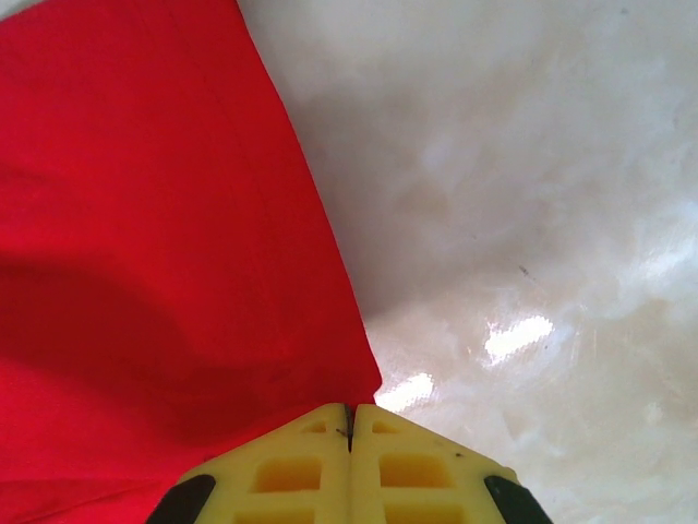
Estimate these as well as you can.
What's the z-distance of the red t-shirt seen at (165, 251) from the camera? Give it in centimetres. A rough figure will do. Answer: The camera is 12 centimetres from the red t-shirt seen at (165, 251).
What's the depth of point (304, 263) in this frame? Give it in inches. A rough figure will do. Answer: Depth: 5 inches.
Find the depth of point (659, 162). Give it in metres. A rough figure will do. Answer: It's roughly 0.11 metres from the lens.
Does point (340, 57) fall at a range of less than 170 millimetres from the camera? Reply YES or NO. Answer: YES
